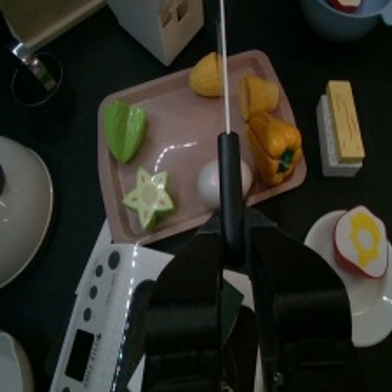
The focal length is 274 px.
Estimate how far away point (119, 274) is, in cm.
22.9
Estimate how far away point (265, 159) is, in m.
0.247
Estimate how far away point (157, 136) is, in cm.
28.3
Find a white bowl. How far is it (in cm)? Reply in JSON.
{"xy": [14, 217], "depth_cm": 22.7}
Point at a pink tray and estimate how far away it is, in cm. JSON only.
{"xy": [174, 94], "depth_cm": 29.7}
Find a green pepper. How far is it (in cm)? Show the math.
Position in the image: (124, 129)
Opposite edges: (105, 131), (143, 131)
Apparent span = 143 - 105 = 38 px
True span ≈ 3.6 cm
Distance from the camera = focal length × true span / apparent span = 274 × 3.6 / 38 = 26.0 cm
